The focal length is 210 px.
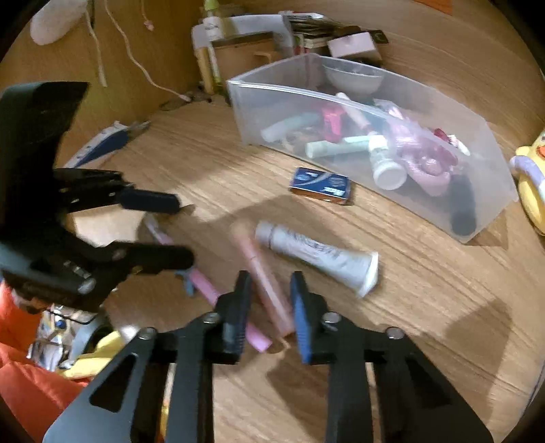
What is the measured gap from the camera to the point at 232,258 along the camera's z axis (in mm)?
149

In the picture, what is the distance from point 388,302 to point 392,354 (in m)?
0.072

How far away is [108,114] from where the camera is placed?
0.882 feet

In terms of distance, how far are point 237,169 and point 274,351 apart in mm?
163

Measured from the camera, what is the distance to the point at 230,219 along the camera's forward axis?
0.552 ft

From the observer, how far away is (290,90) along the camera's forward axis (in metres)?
0.137

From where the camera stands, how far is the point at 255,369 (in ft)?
0.341

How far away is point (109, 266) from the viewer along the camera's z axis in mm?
85

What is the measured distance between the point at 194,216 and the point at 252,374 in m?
0.132

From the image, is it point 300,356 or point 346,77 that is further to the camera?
point 346,77

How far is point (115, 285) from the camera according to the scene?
0.282ft

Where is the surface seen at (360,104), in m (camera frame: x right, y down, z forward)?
(0.062, -0.082, 0.115)

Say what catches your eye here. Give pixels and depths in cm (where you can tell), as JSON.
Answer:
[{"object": "white tube", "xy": [317, 256], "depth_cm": 12.8}, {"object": "small blue box", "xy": [320, 186], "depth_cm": 16.8}, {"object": "clear bin", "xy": [259, 102]}, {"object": "pale pink tube", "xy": [252, 249], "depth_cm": 13.7}, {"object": "white cable", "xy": [137, 64]}]

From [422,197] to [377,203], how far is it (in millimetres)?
41

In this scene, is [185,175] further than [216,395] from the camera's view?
Yes

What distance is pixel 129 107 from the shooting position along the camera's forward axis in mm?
300

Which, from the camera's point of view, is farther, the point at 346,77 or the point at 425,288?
the point at 346,77

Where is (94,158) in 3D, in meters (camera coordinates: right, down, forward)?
(-0.286, -0.111, 0.244)
